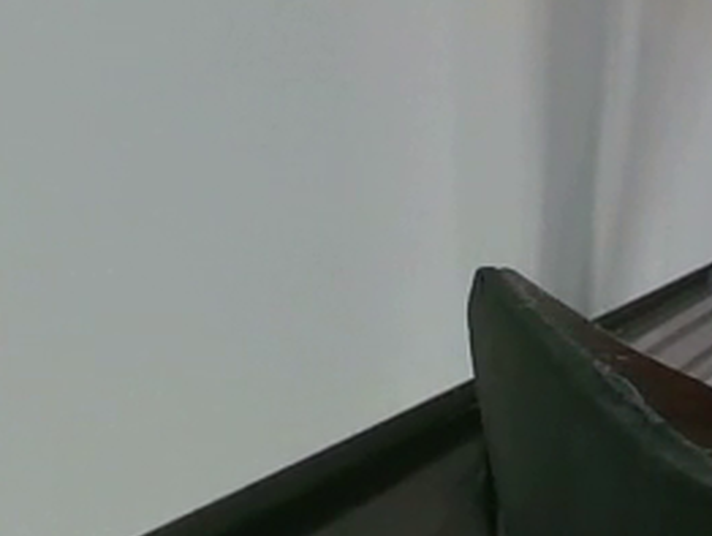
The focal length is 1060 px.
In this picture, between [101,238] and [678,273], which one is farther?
[678,273]

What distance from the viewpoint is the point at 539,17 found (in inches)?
21.60

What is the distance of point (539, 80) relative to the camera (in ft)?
1.84

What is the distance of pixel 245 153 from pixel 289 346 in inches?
3.34

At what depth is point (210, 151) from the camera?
370 millimetres

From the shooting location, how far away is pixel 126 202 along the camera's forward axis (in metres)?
0.34

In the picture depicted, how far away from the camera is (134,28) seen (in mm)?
331

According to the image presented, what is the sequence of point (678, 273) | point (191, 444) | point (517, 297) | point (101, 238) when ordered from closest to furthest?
point (517, 297) < point (101, 238) < point (191, 444) < point (678, 273)

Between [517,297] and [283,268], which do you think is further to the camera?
[283,268]

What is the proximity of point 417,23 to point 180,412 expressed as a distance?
0.20 metres

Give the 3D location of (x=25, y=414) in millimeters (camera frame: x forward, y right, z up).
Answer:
(325, -103, -45)

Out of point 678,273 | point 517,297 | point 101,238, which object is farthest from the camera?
point 678,273

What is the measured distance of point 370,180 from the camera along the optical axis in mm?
453

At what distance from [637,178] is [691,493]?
0.62 meters

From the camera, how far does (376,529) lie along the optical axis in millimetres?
498

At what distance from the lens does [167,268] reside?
36.3 centimetres

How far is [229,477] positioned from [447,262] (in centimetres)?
16.0

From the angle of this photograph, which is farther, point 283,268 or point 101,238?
point 283,268

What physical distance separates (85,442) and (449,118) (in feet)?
0.77

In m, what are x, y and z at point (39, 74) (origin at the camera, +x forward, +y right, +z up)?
(0.304, -0.095, 0.058)

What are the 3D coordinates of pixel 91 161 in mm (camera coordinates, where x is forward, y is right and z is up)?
(327, -84, 34)

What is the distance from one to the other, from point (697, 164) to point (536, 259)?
233mm

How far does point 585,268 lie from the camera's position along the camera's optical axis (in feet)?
2.12
